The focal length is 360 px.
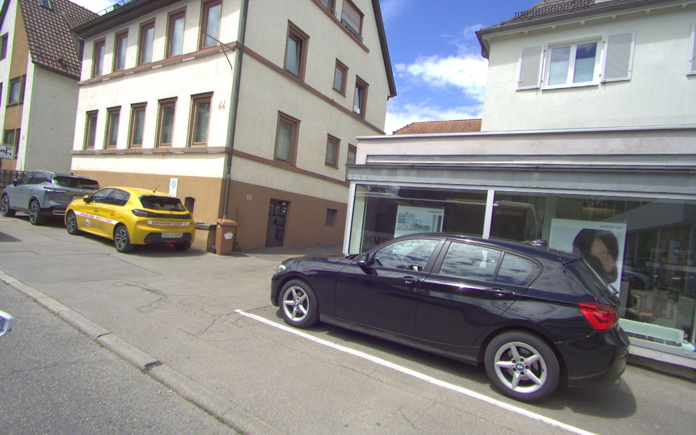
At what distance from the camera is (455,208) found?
12223 mm

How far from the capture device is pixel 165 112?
12101 millimetres

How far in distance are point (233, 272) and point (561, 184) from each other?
6.36m

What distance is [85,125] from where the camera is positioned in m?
15.1

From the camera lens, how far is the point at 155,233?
835 cm

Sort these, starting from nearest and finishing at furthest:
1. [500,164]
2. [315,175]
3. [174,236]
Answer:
[500,164] < [174,236] < [315,175]

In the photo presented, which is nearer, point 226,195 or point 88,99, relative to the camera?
point 226,195

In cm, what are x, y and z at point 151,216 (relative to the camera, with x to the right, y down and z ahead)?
(-463, -23, 838)

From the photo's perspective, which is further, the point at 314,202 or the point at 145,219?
the point at 314,202

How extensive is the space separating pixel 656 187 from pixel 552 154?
153cm

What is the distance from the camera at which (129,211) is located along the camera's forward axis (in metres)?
8.26

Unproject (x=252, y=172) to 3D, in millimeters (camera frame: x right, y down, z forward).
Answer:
(-2982, -1602, 10931)

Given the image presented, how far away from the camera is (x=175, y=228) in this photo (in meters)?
8.75

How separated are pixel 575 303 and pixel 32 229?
12423 mm

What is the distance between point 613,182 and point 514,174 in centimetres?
121

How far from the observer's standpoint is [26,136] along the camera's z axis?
18615mm

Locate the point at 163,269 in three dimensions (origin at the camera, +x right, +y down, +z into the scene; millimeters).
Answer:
(-3839, 829, 7368)

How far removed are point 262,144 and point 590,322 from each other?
9943 mm

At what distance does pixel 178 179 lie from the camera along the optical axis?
1114 centimetres

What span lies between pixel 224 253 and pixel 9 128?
1998 centimetres

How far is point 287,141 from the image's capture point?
1259cm

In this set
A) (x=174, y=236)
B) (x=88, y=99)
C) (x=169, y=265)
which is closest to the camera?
(x=169, y=265)

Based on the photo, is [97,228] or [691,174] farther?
[97,228]
